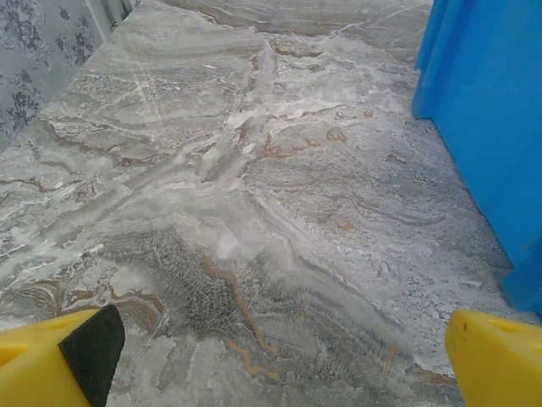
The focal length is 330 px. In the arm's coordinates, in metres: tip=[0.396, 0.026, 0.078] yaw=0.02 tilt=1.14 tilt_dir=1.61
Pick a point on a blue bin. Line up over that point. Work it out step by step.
Blue bin: at (478, 91)
Where the gripper would land: (285, 379)
Offset right in the image ~ 0.101 m
Offset up in the image ~ 0.121 m
Image right, in the arm's axes = (cos(yaw), sin(yaw)) = (cos(0.02), sin(0.02)) = (1.000, 0.020)
Image up, in the arm's axes = (-sin(yaw), cos(yaw)) = (-0.020, 1.000)
Move = offset right * image right + offset up * image up = 0.101 * (1.000, 0.020) + 0.121 * (-0.020, 1.000) = (0.099, 0.123) m
Goal = tip + move = (0.396, 0.026) + (0.099, 0.123) = (0.495, 0.149) m
Length of the move = sqrt(0.099**2 + 0.123**2) = 0.158 m
Already lined up (within 0.02 m)? 0.158 >= 0.02, so no
